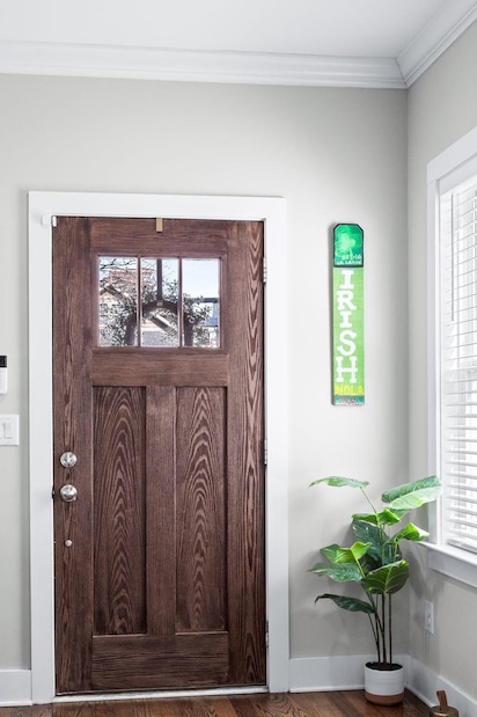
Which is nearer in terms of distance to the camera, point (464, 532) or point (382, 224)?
point (464, 532)

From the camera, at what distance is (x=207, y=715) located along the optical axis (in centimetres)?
319

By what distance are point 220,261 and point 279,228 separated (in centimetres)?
29

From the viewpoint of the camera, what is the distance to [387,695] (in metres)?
3.31

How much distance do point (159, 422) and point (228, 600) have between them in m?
0.83

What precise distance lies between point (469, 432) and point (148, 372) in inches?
52.1

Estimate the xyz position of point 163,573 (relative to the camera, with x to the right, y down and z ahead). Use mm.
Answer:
(-319, 923, 3475)

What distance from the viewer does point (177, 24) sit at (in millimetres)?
3345

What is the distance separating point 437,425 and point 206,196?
1371 mm

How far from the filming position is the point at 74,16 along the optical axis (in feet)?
10.7

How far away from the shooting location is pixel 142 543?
11.4ft

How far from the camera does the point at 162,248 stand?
11.7 ft

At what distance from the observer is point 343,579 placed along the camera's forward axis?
10.6ft

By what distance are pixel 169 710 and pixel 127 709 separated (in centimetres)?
17

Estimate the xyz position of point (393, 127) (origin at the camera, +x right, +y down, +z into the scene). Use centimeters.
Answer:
(68, -102, 380)

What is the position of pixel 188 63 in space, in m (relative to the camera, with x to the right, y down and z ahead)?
(-0.22, -1.25, 3.60)

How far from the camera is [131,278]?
355cm

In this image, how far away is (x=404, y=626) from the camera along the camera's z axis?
3631 mm

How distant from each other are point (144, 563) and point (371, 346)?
1.37m
